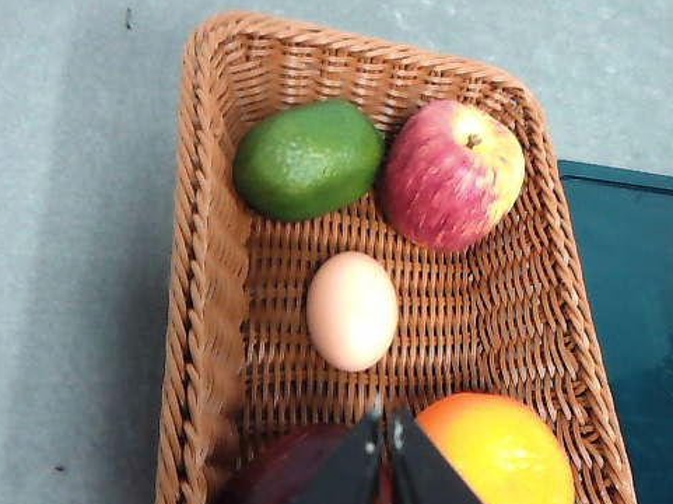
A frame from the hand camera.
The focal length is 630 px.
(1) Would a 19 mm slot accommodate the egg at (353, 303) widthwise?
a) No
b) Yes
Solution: a
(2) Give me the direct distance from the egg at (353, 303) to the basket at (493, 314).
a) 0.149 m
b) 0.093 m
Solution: b
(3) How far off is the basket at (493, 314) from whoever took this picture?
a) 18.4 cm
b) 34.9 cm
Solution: b
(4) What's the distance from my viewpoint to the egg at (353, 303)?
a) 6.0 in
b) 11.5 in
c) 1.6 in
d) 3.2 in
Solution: b
